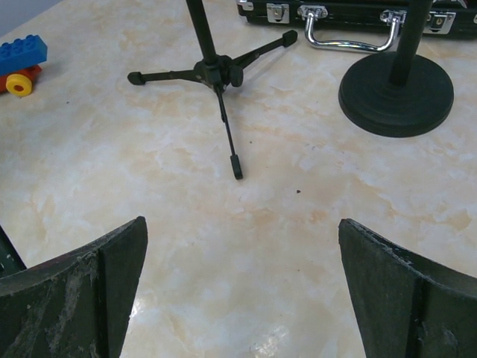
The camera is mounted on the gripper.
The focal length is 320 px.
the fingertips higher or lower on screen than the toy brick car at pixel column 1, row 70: Lower.
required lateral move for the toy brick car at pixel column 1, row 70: Left.
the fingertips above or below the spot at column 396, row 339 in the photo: Above.
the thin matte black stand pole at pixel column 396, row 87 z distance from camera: 12.4 inches.
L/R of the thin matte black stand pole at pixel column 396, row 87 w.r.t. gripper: Right.
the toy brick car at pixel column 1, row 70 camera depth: 15.9 inches.
